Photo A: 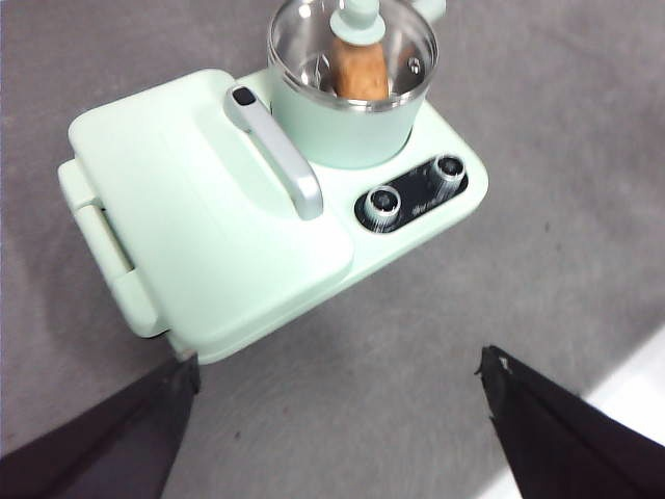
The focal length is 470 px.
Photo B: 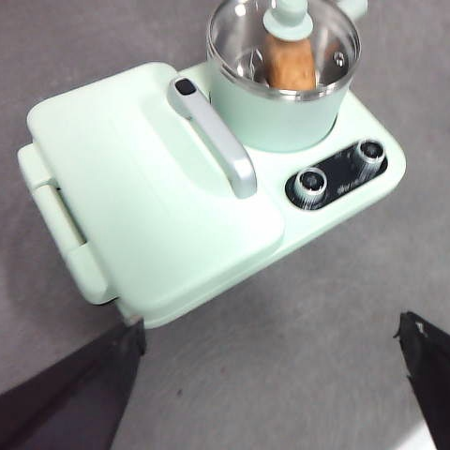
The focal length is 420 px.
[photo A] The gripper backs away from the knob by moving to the left.
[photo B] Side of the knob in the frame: right.
